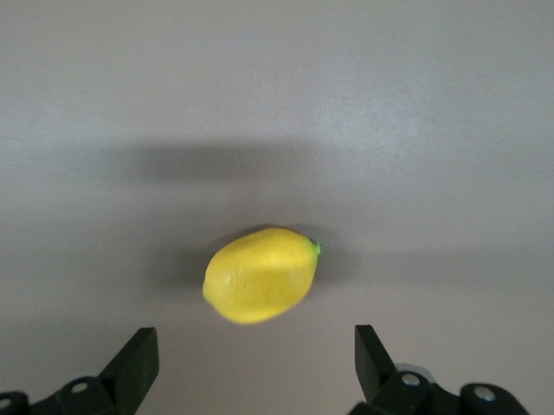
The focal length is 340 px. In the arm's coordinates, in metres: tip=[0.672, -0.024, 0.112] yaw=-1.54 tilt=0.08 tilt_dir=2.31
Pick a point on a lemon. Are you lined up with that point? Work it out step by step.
Lemon: pixel (260, 274)
Going straight down, the gripper lands at: (268, 277)
Error right in the image ≈ -0.005 m
Error up in the image ≈ 0.001 m
Image right, in the arm's axes = (cos(yaw), sin(yaw)) = (cos(-1.54), sin(-1.54)) = (0.031, -1.000)
Image up, in the arm's axes = (-sin(yaw), cos(yaw)) = (1.000, 0.031)
Move = error right × image right + error up × image up = -0.005 × (0.031, -1.000) + 0.001 × (1.000, 0.031) = (0.001, 0.005) m
Goal = tip + move = (0.672, -0.024) + (0.001, 0.005) = (0.673, -0.019) m
Length of the move = √(0.001² + 0.005²) = 0.005 m
Lined up (within 0.02 m)? 0.005 < 0.02, so yes
